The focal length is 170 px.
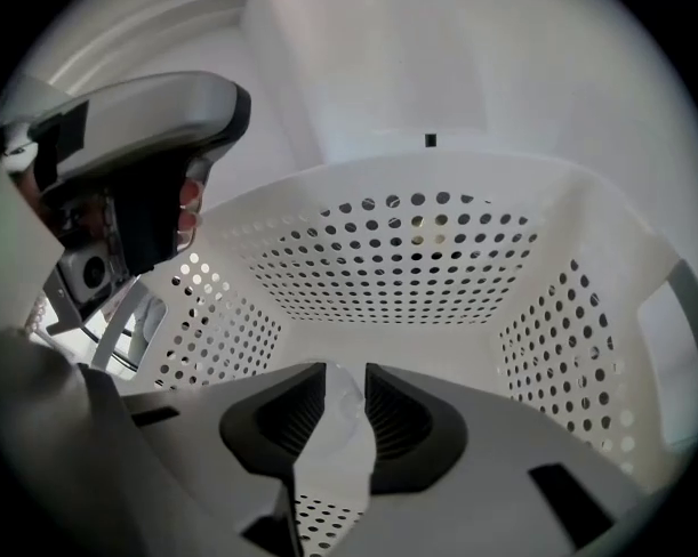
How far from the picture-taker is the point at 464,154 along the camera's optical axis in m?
0.078

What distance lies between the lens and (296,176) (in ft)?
0.351

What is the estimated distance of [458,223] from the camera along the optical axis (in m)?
0.119

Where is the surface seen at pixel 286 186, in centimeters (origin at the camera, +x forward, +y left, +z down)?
(11.4, 4.6, -6.7)

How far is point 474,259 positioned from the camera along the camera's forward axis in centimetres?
13.5

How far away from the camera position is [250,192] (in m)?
0.120

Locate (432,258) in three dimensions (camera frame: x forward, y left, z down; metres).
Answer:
(0.138, -0.071, -0.017)

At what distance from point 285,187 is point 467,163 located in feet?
0.403

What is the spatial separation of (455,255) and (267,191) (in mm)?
163

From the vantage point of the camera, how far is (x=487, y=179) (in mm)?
84

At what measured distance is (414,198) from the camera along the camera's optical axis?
0.113 metres

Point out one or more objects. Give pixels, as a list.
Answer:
- clear cup (336,409)
- white perforated basket (415,264)

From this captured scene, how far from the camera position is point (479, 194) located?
0.092 meters
